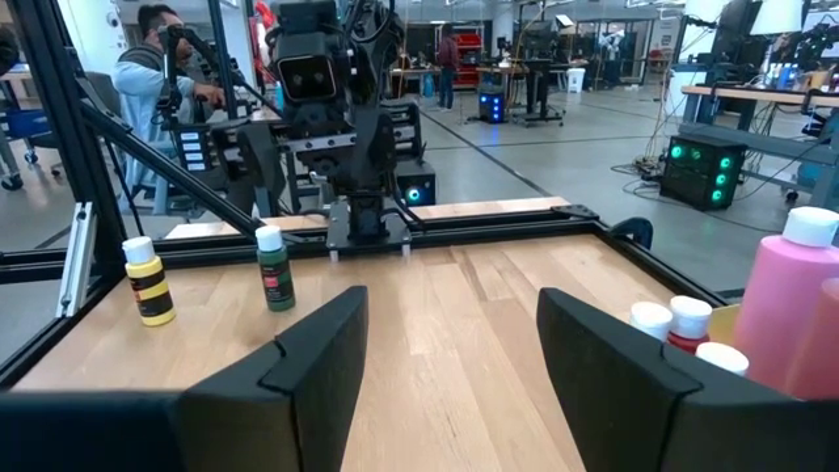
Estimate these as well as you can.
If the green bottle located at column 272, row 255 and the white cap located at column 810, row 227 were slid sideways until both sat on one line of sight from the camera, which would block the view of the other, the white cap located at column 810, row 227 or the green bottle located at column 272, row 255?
the white cap
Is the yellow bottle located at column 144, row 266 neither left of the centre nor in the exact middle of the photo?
no
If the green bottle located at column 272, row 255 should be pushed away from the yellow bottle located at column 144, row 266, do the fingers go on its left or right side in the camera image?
left
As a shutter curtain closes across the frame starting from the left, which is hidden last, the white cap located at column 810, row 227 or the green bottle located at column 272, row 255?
the white cap
